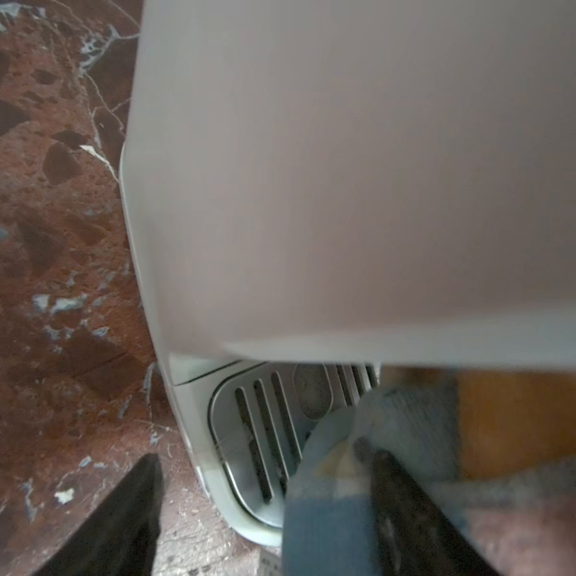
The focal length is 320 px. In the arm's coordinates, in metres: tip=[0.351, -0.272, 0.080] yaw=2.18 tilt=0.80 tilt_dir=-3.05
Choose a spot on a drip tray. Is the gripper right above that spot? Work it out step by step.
Drip tray: pixel (264, 447)
Going straight down, the gripper lands at: (211, 431)
Error right in the image ≈ 0.024 m
Error up in the image ≈ -0.008 m
Image right, in the arm's axes = (cos(yaw), sin(yaw)) = (cos(2.18), sin(2.18)) = (-0.572, 0.820)
Image up, in the arm's axes = (-sin(yaw), cos(yaw)) = (-0.820, -0.572)
Move = error right × image right + error up × image up = 0.024 × (-0.572, 0.820) + (-0.008) × (-0.820, -0.572) = (-0.007, 0.024) m
Goal = tip + move = (0.351, -0.272) + (-0.007, 0.024) = (0.344, -0.248) m
Length of the move = √((-0.007)² + 0.024²) = 0.025 m
Lined up (within 0.02 m)? 0.025 ≥ 0.02, so no
